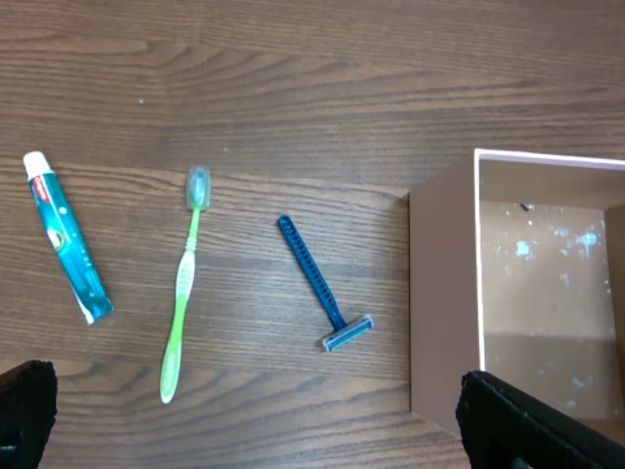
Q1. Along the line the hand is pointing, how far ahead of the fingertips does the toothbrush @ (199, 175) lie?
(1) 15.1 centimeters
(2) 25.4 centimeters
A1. (2)

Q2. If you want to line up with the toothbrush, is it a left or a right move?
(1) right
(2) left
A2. (2)

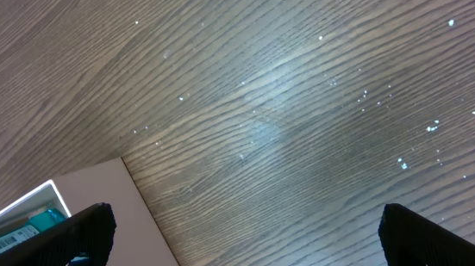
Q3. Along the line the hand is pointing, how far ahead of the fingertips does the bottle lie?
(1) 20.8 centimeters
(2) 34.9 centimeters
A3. (1)

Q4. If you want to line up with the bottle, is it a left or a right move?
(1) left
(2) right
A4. (1)

